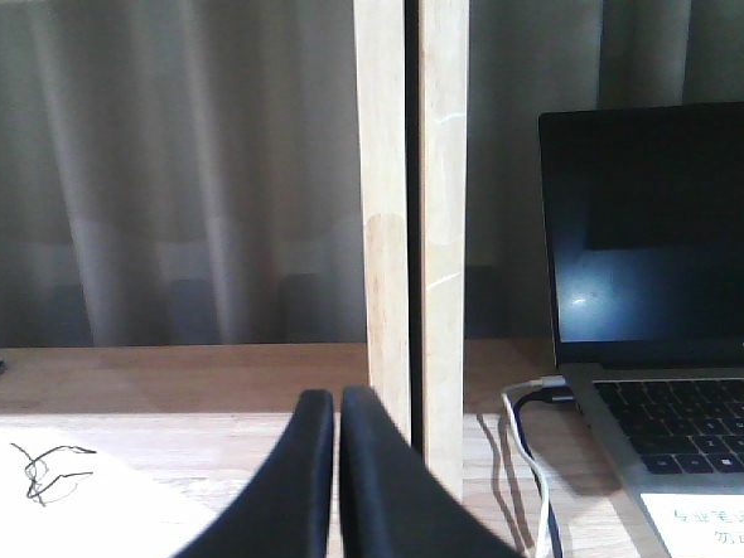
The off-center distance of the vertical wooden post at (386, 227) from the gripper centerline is 23 mm to the right.
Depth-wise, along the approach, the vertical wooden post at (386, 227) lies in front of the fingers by 137 mm.
